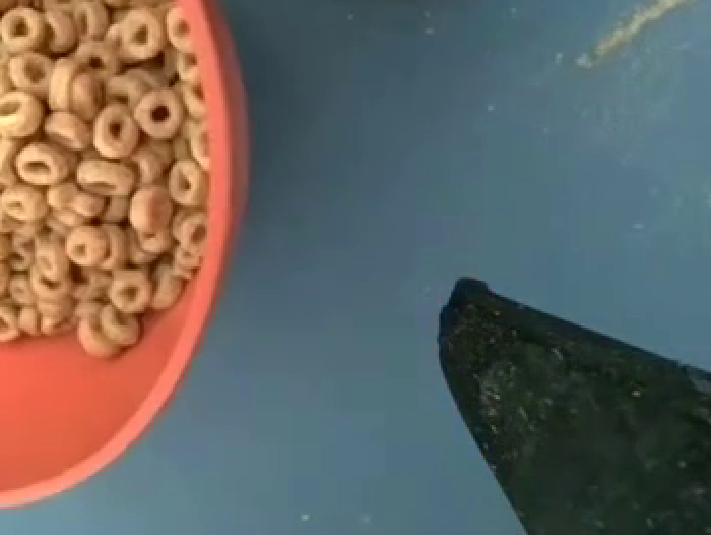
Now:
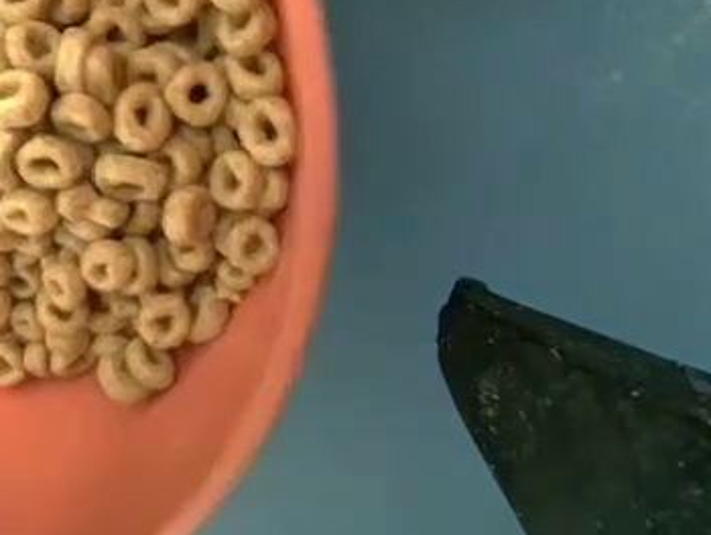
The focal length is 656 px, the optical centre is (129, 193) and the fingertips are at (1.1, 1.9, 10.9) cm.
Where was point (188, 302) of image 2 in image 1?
[150, 277]
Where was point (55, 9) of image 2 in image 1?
[50, 41]
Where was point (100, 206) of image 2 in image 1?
[81, 199]
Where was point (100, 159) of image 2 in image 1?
[82, 163]
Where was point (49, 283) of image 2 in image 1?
[40, 259]
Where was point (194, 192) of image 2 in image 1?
[154, 191]
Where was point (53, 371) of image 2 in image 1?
[43, 329]
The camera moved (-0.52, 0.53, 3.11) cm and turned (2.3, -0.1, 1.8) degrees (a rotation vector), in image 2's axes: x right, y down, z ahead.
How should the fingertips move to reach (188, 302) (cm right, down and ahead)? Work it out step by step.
Same point in image 1: (150, 277)
Lens distortion: small
Corrected for the turn = (150, 277) rotated by (-2.3, 0.1, -1.8) degrees = (154, 303)
Shift in x = 154 - 188 = -34 px
Pixels from centre = 154 - 129 = 25 px
Depth = (focal length · move right - pixels from centre · move ahead) / shift = (656 · (-0.52) - 25 · 3.11) / (-34) = (-341.12 - 77.75) / (-34) = -418.87 / (-34) = 12.3 cm
Right of the camera = (x - centre x) · depth / focal length = (188 - 129) · 12.3 / 656 = 1.1 cm
Down from the camera = (y - centre y) · depth / focal length = (302 - 193) · 12.3 / 656 = 2.0 cm
Offset = (right, down, depth) - fingertips = (1.1, 2.0, 12.3) - (1.1, 1.9, 10.9) = (0.0, 0.1, 1.4) cm
Would closing now pinch that exact spot? maybe
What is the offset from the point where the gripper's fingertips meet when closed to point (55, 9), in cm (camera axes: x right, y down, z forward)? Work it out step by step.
Same point in image 1: (50, 41)
Lens distortion: small
Corrected for the turn = (50, 41) rotated by (-2.3, 0.1, -1.8) degrees = (48, 71)
Shift in y = 71 - 9 = 62 px
Pixels from centre = 71 - 193 = -122 px
Depth = (focal length · move down - pixels from centre · move ahead) / shift = (656 · 0.53 - (-122) · 3.11) / 62 = (347.68 - (-379.42)) / 62 = 727.1 / 62 = 11.7 cm
Right of the camera = (x - centre x) · depth / focal length = (55 - 129) · 11.7 / 656 = -1.3 cm
Down from the camera = (y - centre y) · depth / focal length = (9 - 193) · 11.7 / 656 = -3.3 cm
Offset = (right, down, depth) - fingertips = (-1.3, -3.3, 11.7) - (1.1, 1.9, 10.9) = (-2.4, -5.2, 0.8) cm
Would closing now pinch that exact spot? no
